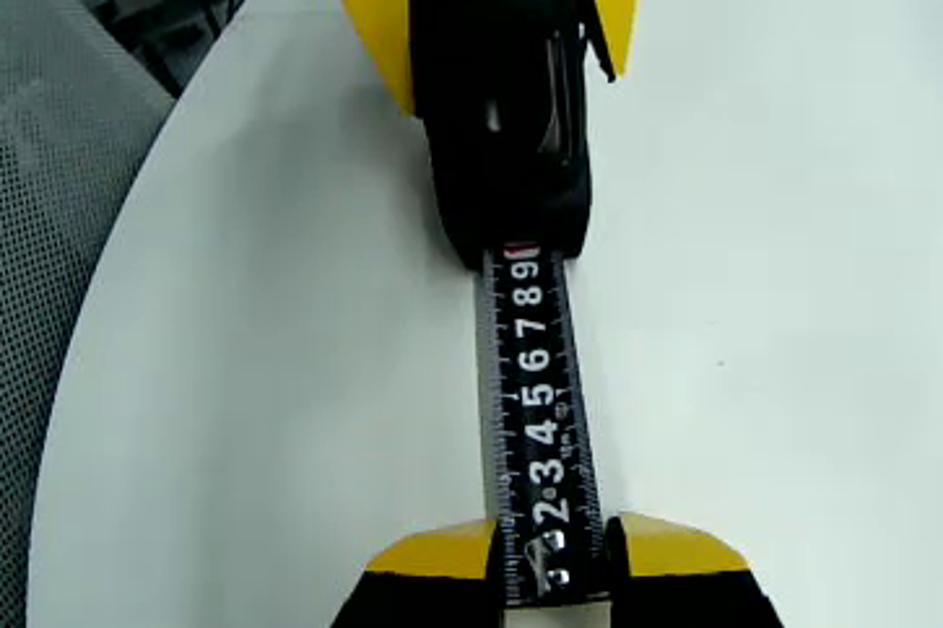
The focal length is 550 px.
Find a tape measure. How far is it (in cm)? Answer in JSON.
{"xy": [539, 463], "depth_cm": 12.7}
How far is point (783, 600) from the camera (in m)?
0.106
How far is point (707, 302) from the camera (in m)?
0.159
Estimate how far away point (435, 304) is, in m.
0.165
